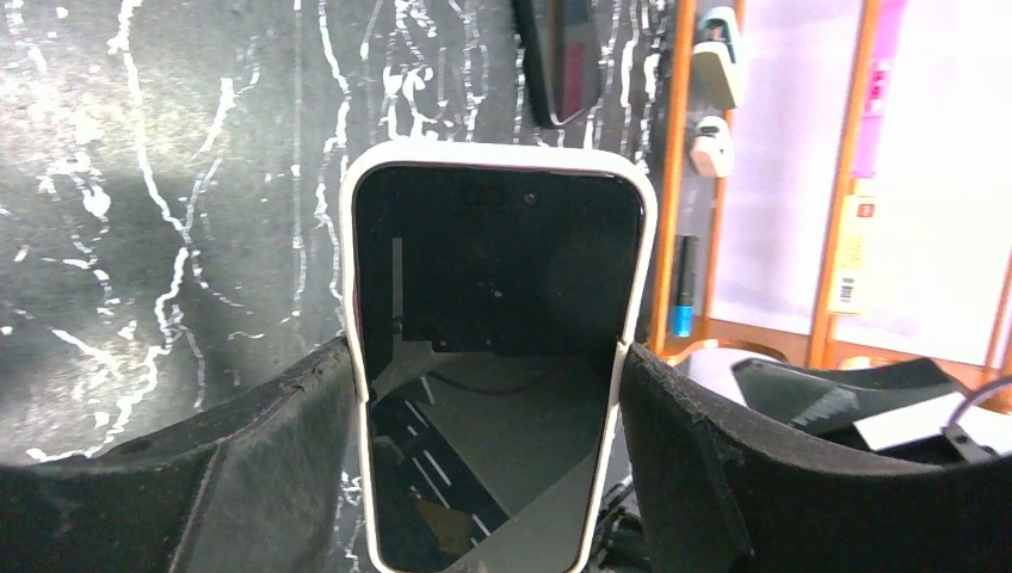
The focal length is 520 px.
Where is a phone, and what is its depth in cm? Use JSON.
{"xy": [497, 233], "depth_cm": 12.4}
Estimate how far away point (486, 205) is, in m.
0.121
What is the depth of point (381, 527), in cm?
15.8
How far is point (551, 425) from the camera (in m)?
0.146
